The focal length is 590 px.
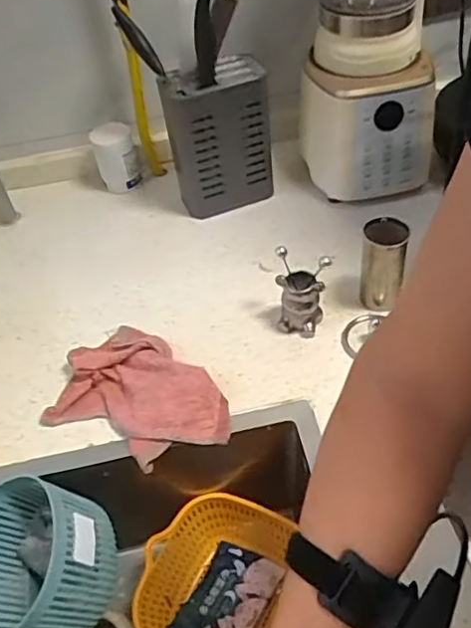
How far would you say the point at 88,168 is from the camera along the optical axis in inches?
40.69

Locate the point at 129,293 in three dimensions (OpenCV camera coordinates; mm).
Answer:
(-151, -30, 860)

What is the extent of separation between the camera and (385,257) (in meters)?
0.714

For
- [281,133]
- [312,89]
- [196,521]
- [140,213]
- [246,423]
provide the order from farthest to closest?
[281,133] > [140,213] > [312,89] > [196,521] > [246,423]

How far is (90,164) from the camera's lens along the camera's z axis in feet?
3.376

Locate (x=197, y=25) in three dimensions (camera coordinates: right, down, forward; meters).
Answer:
(-0.048, -0.367, 0.753)

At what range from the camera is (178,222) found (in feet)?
3.158

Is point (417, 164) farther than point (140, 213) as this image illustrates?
No

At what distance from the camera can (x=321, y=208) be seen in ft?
3.058

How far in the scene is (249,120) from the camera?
0.862 metres

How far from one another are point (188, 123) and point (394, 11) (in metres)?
0.312

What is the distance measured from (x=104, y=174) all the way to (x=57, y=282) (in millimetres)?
231

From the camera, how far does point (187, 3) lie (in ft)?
2.453

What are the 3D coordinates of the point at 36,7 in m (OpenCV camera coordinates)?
(-0.284, -0.439, 0.855)

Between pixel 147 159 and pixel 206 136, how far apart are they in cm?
21.6

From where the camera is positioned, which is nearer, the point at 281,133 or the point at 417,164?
the point at 417,164

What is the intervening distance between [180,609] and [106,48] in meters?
0.909

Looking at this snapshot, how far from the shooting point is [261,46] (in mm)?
903

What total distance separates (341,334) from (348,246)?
0.560 ft

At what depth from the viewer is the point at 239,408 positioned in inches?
28.23

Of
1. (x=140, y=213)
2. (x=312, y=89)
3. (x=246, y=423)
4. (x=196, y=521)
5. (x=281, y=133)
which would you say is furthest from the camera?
(x=281, y=133)

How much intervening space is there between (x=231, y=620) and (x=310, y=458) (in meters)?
0.235

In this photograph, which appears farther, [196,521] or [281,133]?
[281,133]
